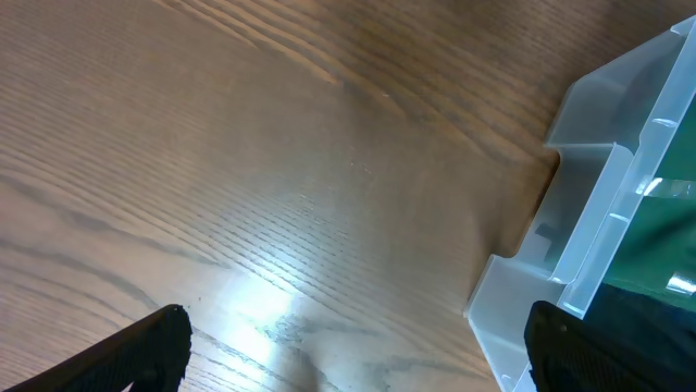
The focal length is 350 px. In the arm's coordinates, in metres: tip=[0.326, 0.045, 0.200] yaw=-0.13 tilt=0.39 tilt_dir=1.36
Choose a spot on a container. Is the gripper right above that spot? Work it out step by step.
Container: pixel (624, 107)
Spot straight below the gripper: (341, 218)
Offset right in the image: about 0.194 m
Offset up in the image: about 0.087 m
Image right, in the arm's axes = (cos(yaw), sin(yaw)) = (cos(-0.13), sin(-0.13)) = (0.992, -0.130)
Image up, in the arm's axes = (-sin(yaw), cos(yaw)) = (0.130, 0.992)
Move = offset right * image right + offset up * image up = 0.194 * (0.992, -0.130) + 0.087 * (0.130, 0.992) = (0.204, 0.061) m
New position = tip + move = (0.326, 0.045) + (0.204, 0.061) = (0.530, 0.106) m
Distance to move = sqrt(0.204^2 + 0.061^2) = 0.213 m
Lined up (within 0.02 m)? 0.213 >= 0.02, so no
